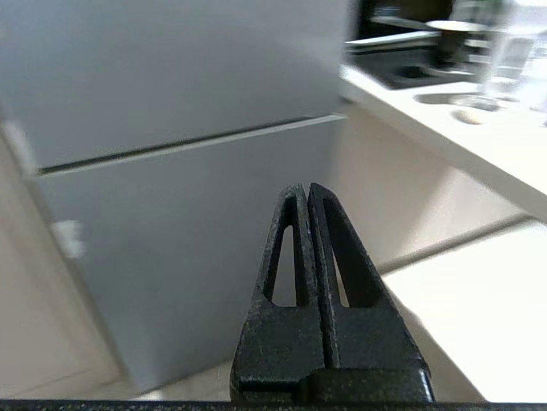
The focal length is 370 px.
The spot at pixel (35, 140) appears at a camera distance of 55.5 cm.
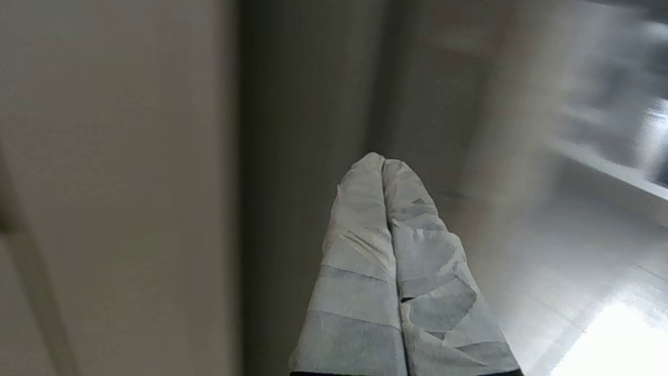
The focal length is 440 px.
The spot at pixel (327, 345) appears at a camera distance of 7.7 cm.
